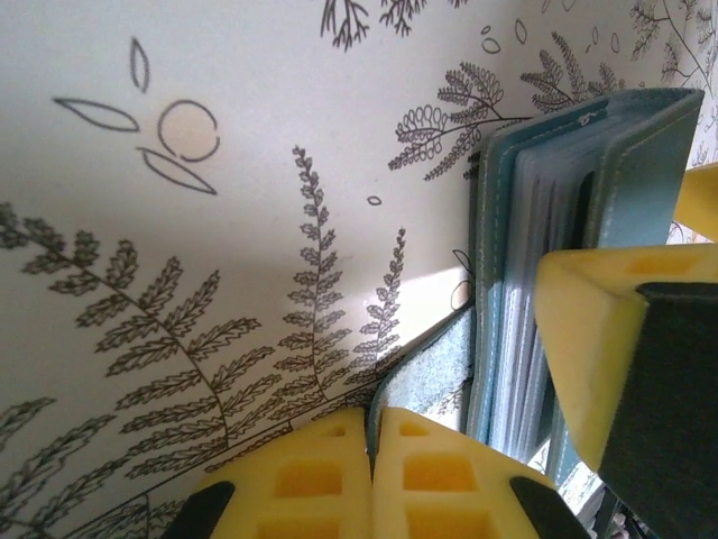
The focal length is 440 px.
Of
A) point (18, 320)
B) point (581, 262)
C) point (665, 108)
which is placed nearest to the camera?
point (18, 320)

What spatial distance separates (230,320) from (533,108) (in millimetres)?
83

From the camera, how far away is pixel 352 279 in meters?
0.080

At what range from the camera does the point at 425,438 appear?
76 millimetres

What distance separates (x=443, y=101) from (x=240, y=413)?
66 mm

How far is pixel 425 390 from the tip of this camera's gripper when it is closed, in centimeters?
1.8

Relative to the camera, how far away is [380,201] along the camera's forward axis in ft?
0.256

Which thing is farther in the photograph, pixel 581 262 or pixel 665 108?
pixel 665 108

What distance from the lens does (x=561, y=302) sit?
82 mm

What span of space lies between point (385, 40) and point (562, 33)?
0.056 metres

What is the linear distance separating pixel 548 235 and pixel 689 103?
2.18 inches

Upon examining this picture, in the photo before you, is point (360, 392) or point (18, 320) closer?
point (18, 320)

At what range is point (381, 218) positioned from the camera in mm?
80

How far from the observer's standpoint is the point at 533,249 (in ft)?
0.310

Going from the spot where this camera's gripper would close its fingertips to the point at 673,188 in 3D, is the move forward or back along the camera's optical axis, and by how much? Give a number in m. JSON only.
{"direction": "forward", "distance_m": 0.023}

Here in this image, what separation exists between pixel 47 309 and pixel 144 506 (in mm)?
36

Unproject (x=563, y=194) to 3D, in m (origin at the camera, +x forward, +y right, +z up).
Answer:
(0.087, 0.040, 0.015)

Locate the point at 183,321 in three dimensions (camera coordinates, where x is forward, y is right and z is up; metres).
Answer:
(0.060, -0.025, -0.007)

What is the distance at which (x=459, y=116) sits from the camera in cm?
8.5

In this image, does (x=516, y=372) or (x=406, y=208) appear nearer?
(x=406, y=208)

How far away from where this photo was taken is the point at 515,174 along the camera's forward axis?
0.300ft

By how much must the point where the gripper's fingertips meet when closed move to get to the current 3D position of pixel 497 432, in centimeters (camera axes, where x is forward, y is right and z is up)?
(3.0, 3.7, -1.2)

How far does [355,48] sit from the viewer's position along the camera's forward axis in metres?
0.065

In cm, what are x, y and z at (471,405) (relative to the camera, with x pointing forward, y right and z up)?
(12.0, 3.0, -3.7)

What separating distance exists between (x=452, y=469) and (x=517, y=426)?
2.32 inches

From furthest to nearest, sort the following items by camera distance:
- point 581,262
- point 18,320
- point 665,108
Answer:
point 665,108 > point 581,262 > point 18,320

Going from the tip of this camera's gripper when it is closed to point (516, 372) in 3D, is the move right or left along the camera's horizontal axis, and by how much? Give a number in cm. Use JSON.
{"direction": "right", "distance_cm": 3.8}
